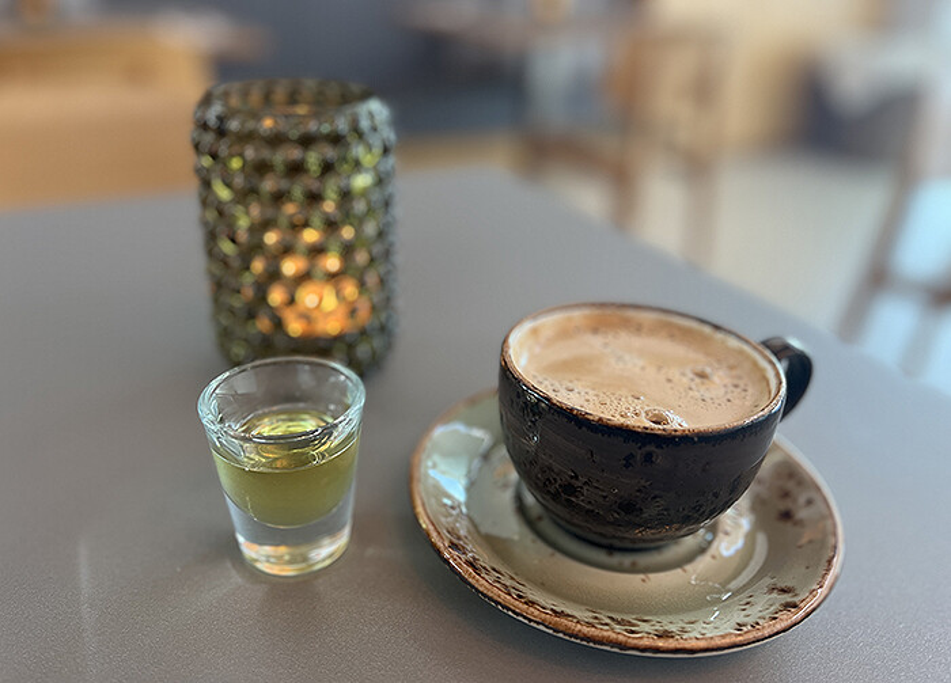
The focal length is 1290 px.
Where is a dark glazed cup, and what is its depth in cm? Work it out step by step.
Position in the image: (637, 456)
Opposite edges: (512, 462), (773, 435)
Apparent size = √((773 - 512)² + (462 - 435)²) = 262 px
Actual size ≈ 8.2 cm
Distance from the camera = focal length × actual size / apparent size = 1290 × 8.2 / 262 = 40.4 cm
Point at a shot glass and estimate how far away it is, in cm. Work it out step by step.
Position in the image: (285, 458)
Opposite edges: (280, 357), (296, 575)
Apparent size = √((296 - 280)² + (575 - 357)²) = 219 px
Actual size ≈ 7.3 cm
Distance from the camera = focal length × actual size / apparent size = 1290 × 7.3 / 219 = 43.0 cm
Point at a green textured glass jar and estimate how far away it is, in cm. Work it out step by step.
Position in the image: (298, 217)
Opposite edges: (279, 79), (317, 353)
Apparent size = √((317 - 279)² + (353 - 79)²) = 277 px
Actual size ≈ 10.9 cm
Distance from the camera = focal length × actual size / apparent size = 1290 × 10.9 / 277 = 50.8 cm
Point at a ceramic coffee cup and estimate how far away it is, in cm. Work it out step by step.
Position in the image: (640, 416)
Opposite edges: (501, 421), (787, 413)
Apparent size = √((787 - 501)² + (421 - 413)²) = 286 px
Actual size ≈ 9.3 cm
Distance from the camera = focal length × actual size / apparent size = 1290 × 9.3 / 286 = 41.9 cm
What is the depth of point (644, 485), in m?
0.396
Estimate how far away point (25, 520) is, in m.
0.449
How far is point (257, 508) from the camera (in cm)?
42.0
